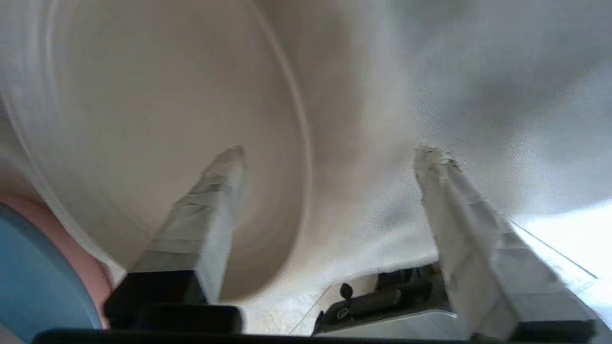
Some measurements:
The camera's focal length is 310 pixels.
1. In this picture, how far from the camera is the spot at pixel x=595, y=245? A rough figure will do. Reply in plain English.
Maybe 50 centimetres.
2. Quick check: how far is the spot at pixel x=14, y=210 from the spot at pixel x=580, y=277? A rough figure will do. Reply in plain English.
Estimated: 78 centimetres.
3. Could you check which is nearer to the camera, the spot at pixel x=14, y=210 or the spot at pixel x=565, y=235? Reply in plain English.
The spot at pixel x=14, y=210, I think.
4. distance camera the spot at pixel x=593, y=234
A rough figure will do. Reply in plain English.
Somewhere near 50 centimetres.
5. Give the depth of the spot at pixel x=580, y=277 relative to the camera. A rough figure will do. Reply in plain English.
I'd estimate 53 centimetres.
